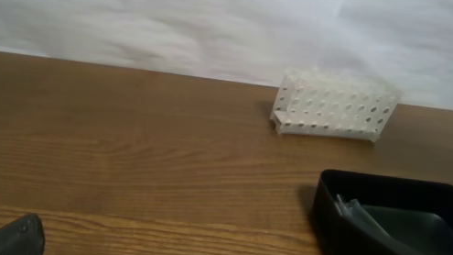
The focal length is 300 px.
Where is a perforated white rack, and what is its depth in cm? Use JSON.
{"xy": [333, 105], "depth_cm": 46.2}
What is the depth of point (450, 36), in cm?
58.5
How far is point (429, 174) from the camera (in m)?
0.443
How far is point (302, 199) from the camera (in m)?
0.362
